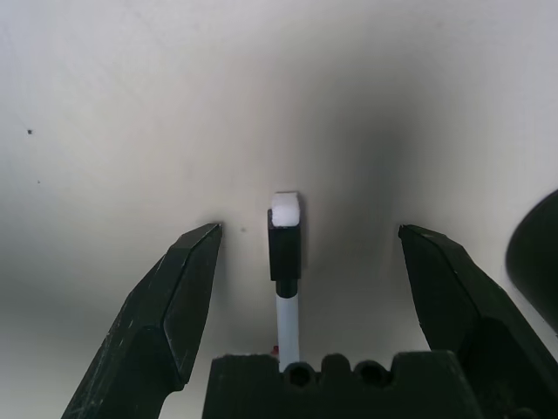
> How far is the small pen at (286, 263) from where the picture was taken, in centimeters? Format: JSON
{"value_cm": 11.4}
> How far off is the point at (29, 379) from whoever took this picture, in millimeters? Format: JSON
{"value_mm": 150}
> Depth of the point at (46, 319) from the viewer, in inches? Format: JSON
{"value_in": 5.3}
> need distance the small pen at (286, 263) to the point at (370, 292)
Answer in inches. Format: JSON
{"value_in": 1.7}
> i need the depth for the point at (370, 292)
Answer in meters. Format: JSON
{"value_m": 0.136}
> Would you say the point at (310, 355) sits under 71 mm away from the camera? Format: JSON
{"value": false}
